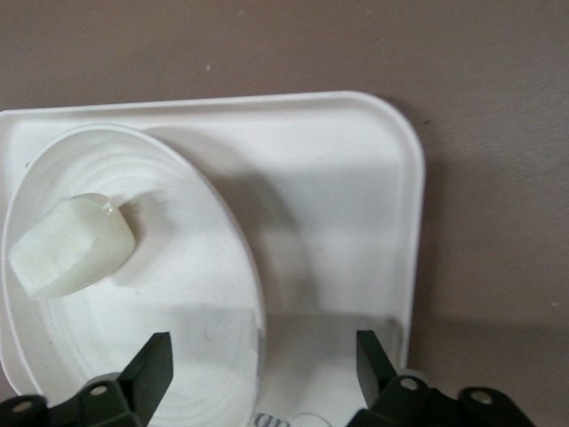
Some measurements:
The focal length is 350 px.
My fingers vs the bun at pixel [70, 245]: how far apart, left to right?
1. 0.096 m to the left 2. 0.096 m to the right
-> 1.
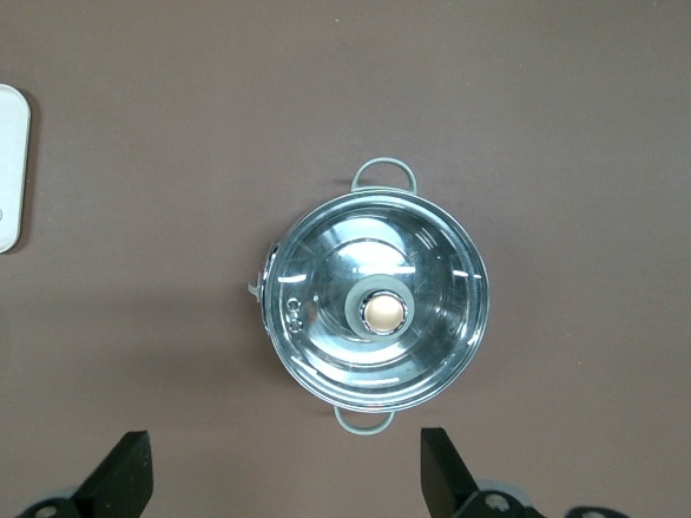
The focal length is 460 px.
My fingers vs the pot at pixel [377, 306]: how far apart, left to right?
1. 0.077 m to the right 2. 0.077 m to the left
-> 1.
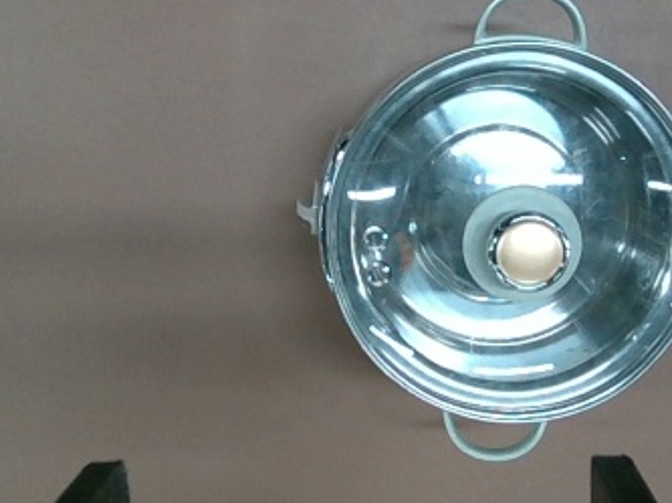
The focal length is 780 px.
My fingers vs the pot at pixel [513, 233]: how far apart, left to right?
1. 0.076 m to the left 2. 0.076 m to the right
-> 2.
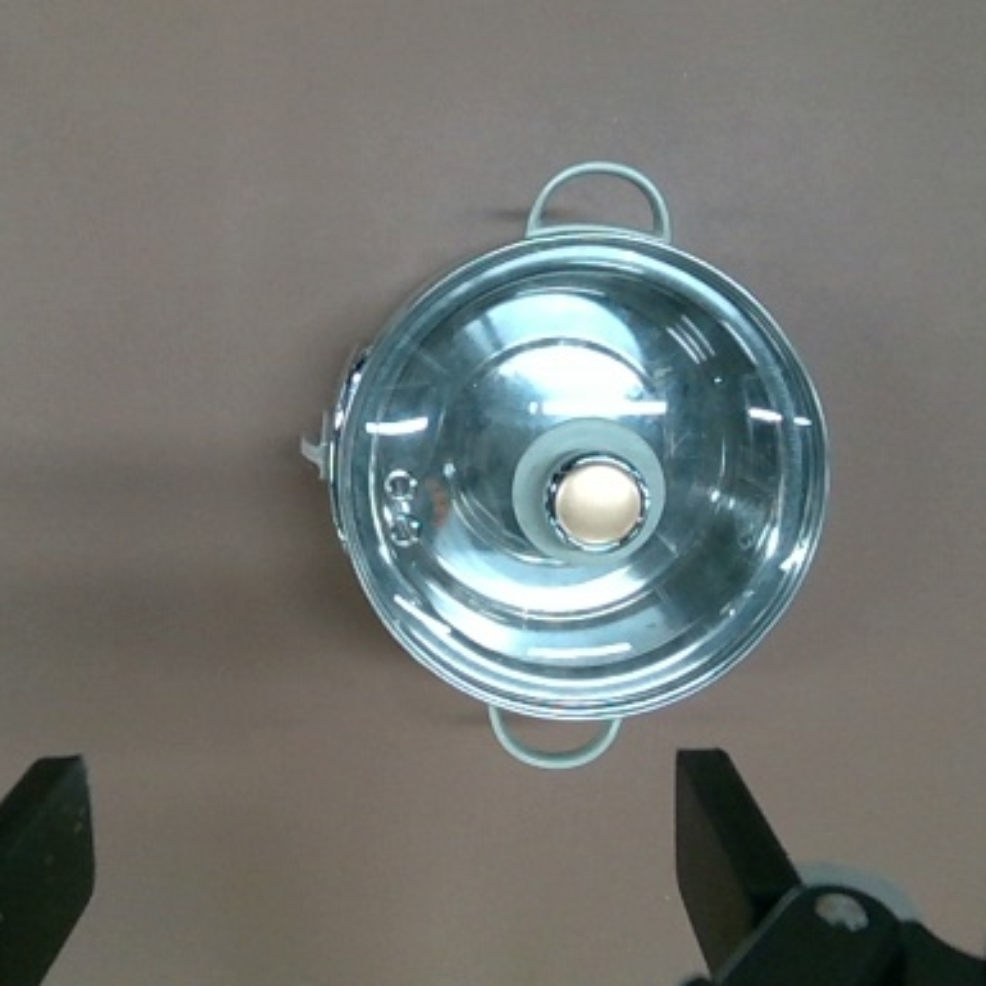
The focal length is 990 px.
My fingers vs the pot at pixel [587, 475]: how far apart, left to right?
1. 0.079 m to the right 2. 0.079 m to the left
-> 1.
